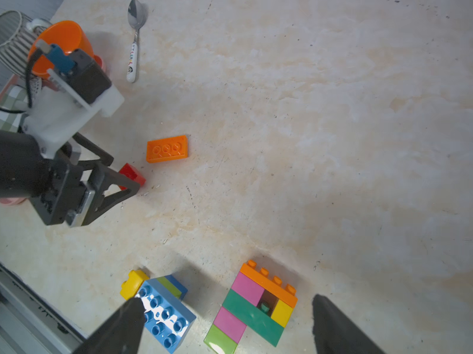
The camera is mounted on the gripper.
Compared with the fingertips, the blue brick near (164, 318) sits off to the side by 6.3 cm left.
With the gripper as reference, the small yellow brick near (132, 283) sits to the left.
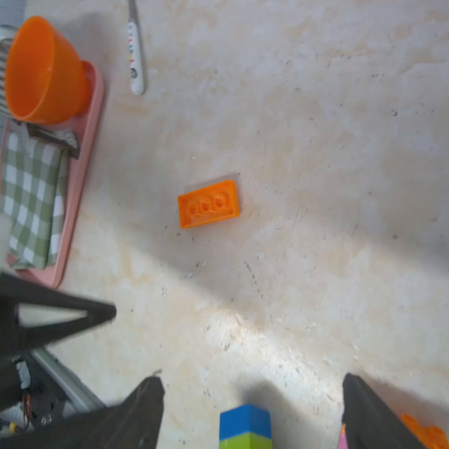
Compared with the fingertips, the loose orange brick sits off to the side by 4.7 cm left.
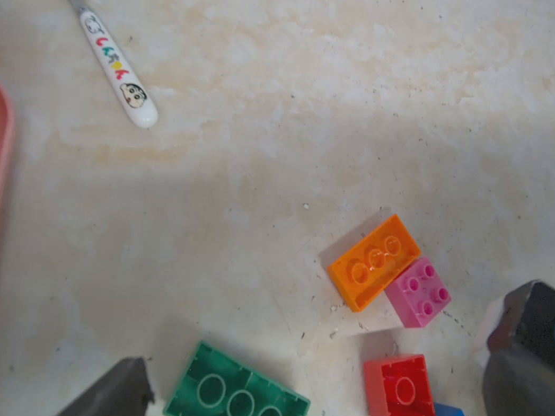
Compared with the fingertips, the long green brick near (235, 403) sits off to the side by 3.6 cm left.
